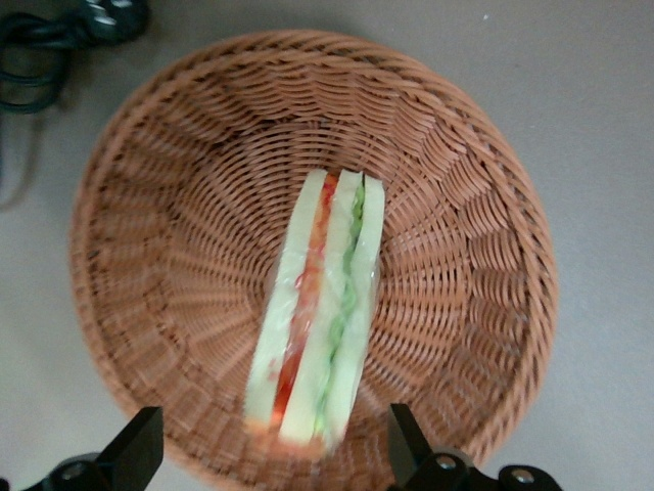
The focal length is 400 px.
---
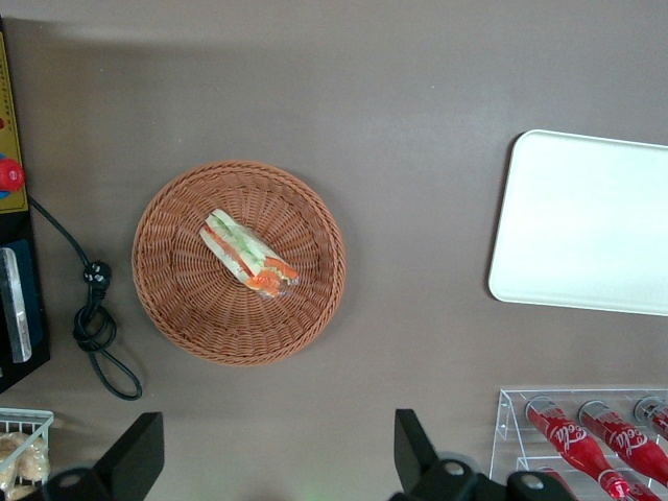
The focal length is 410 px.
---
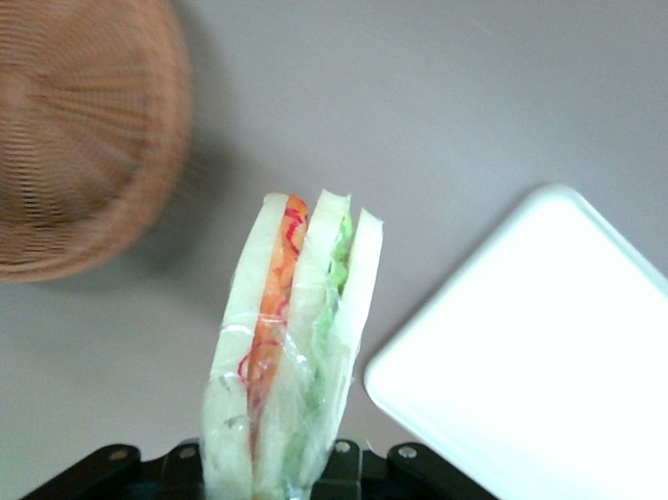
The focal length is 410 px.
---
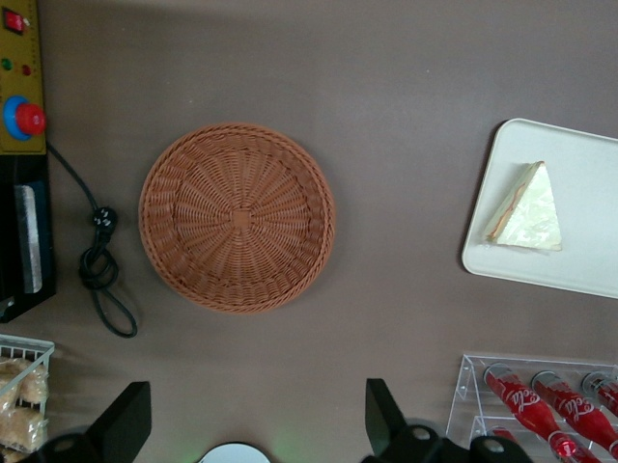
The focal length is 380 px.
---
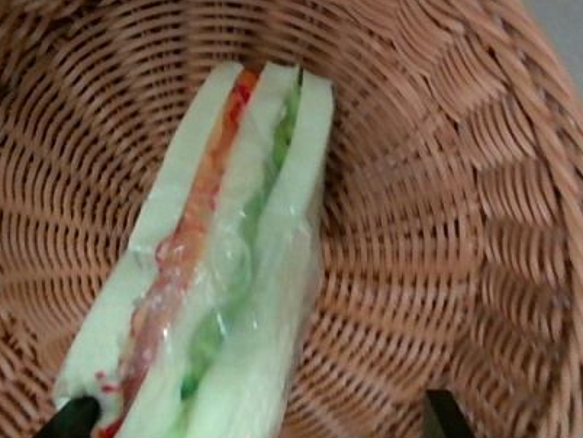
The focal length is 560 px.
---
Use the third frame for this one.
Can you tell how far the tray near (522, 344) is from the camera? ~39 cm
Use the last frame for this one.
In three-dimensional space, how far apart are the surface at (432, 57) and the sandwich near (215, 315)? ~11 cm
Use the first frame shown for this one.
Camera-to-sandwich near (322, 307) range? ~18 cm
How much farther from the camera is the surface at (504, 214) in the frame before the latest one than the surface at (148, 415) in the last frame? 48 cm
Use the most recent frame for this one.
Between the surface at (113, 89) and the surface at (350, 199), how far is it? ~10 cm
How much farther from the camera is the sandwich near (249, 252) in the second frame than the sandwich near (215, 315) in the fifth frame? 35 cm
